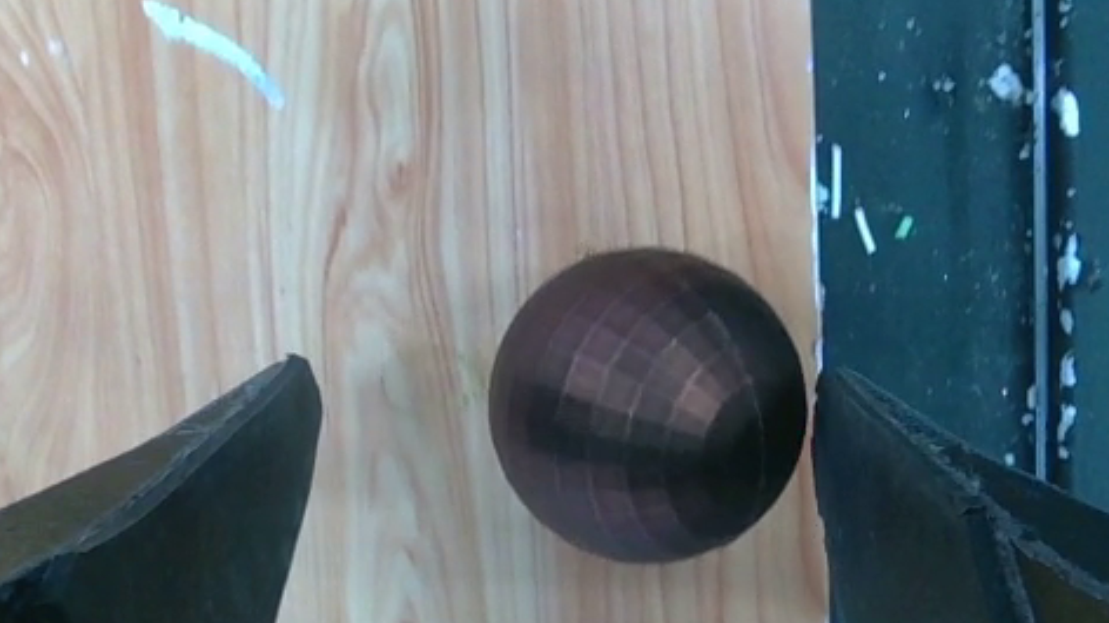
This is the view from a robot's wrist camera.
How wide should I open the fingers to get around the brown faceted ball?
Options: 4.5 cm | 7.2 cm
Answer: 4.5 cm
